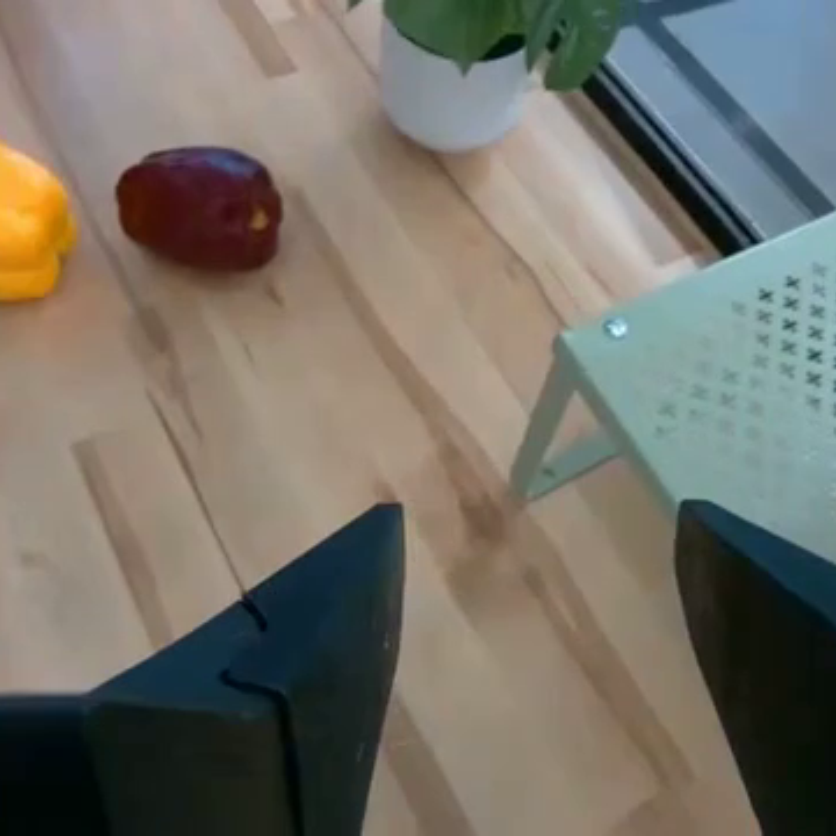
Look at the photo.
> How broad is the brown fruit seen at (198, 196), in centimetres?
8.4 centimetres
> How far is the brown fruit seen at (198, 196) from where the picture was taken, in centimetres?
39.1 centimetres
